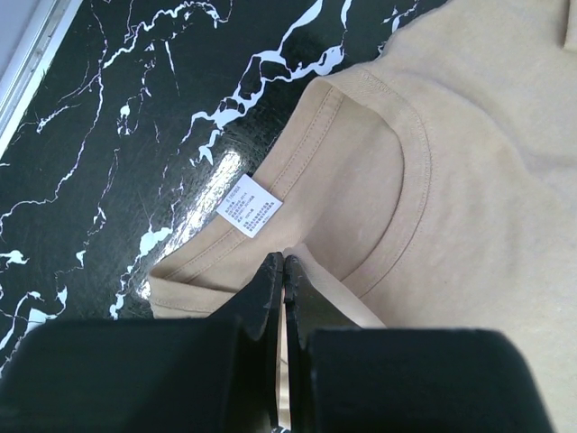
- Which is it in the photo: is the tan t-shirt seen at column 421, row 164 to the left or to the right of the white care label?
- right
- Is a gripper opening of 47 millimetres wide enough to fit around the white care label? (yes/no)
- yes
